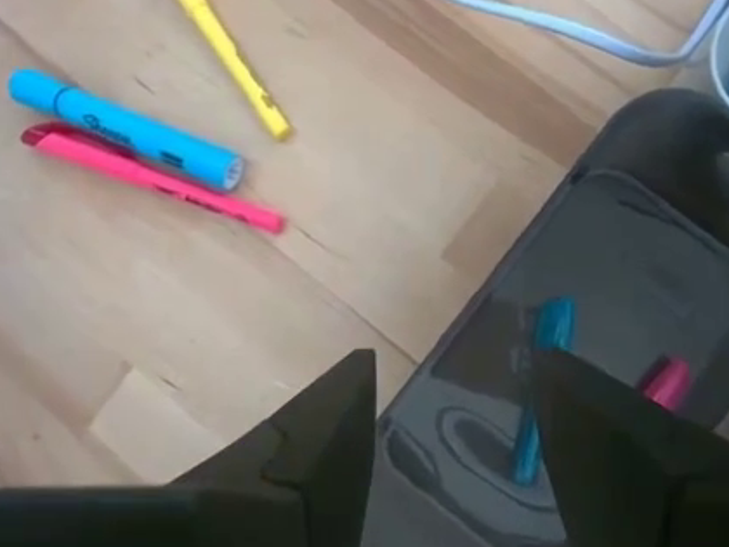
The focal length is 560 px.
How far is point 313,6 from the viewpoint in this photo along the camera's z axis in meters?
0.279

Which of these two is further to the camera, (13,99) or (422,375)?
(13,99)

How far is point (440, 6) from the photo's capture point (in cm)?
27.0

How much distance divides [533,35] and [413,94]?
6.4cm

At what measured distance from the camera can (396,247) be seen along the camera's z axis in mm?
271

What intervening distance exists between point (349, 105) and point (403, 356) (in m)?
0.125

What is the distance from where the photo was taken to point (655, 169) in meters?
0.232

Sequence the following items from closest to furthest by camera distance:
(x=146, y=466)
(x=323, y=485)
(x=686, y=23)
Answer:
(x=323, y=485), (x=686, y=23), (x=146, y=466)

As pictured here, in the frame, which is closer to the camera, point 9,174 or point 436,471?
point 436,471

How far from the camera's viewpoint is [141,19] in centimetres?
29.2

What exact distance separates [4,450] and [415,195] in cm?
24.6

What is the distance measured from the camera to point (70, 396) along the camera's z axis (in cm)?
29.4

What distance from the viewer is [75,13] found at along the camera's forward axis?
0.297 metres

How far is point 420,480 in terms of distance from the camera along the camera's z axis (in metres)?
0.267

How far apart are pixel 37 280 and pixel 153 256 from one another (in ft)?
0.207

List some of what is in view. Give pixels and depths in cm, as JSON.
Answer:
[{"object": "blue marker", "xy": [554, 325], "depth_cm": 24.6}]

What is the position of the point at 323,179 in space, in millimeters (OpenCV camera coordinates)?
(-19, -46, 277)

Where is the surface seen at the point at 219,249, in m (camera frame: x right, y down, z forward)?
(-0.071, -0.012, 0.284)
